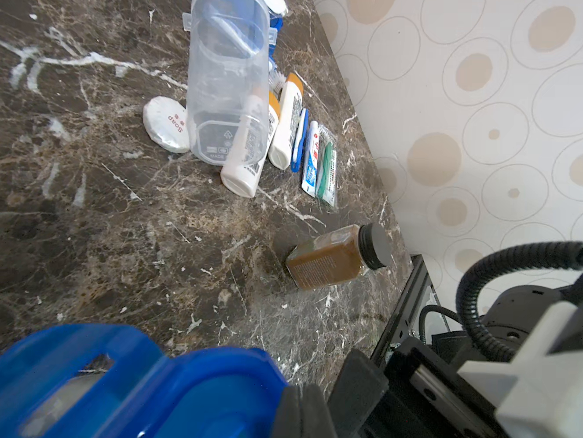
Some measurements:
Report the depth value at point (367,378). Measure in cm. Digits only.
12.4
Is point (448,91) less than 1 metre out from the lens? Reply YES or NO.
YES
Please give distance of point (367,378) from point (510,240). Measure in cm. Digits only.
62.0
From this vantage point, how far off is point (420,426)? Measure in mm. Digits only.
135
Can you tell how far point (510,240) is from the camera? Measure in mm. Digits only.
587
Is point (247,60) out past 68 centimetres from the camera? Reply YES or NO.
NO
